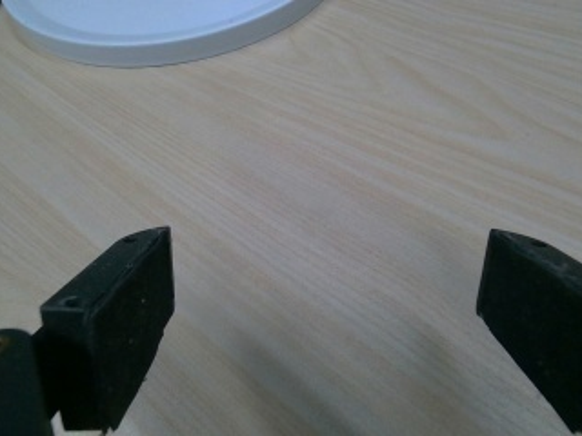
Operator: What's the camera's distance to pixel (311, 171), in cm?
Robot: 15.4 cm
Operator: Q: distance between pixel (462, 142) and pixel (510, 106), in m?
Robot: 0.031 m
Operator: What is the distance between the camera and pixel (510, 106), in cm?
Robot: 16.8 cm
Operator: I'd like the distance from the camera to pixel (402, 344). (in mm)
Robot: 117 mm
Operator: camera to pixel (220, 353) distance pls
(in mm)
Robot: 118 mm
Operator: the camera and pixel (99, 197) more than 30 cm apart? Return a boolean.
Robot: false
